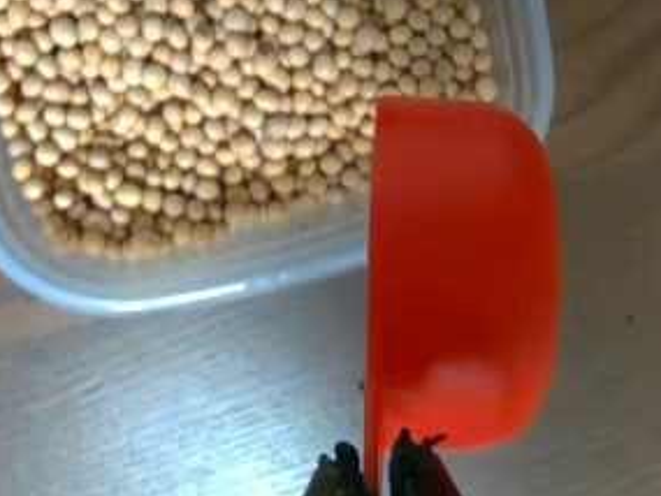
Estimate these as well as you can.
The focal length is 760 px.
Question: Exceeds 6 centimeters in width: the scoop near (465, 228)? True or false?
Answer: false

